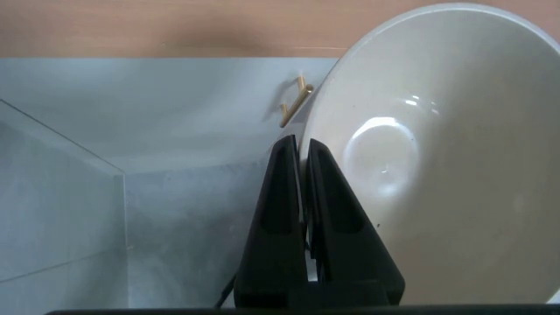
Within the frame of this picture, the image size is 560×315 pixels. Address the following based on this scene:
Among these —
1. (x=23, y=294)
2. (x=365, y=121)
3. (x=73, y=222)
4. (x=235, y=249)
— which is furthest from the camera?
(x=235, y=249)

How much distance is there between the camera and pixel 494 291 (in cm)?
14.1

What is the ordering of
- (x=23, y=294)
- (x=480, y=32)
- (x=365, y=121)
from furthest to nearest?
1. (x=23, y=294)
2. (x=365, y=121)
3. (x=480, y=32)

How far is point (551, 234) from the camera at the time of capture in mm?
138

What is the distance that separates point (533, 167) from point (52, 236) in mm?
621

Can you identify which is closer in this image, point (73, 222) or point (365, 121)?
point (365, 121)

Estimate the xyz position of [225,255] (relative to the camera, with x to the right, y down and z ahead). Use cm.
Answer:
(-17.7, 31.2, 93.6)

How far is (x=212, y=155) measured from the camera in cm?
73.1

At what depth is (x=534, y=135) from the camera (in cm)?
14.7

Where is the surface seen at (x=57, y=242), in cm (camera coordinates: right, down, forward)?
(-38.1, 14.1, 48.5)

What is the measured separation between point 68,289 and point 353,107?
615mm

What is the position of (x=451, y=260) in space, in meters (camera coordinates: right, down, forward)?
(0.098, 0.056, 0.160)

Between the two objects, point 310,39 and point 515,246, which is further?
point 310,39

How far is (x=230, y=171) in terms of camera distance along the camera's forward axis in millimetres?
984

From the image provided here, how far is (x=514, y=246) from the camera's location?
0.489 feet

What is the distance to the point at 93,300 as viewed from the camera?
615 millimetres

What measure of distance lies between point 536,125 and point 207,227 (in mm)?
905

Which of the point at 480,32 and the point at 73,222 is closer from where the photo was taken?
the point at 480,32

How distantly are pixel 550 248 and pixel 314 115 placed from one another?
5.27 inches

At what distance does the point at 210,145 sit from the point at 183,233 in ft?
1.406

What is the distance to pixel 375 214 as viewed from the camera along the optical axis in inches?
7.02

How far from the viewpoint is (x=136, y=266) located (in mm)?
868

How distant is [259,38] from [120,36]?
0.323ft
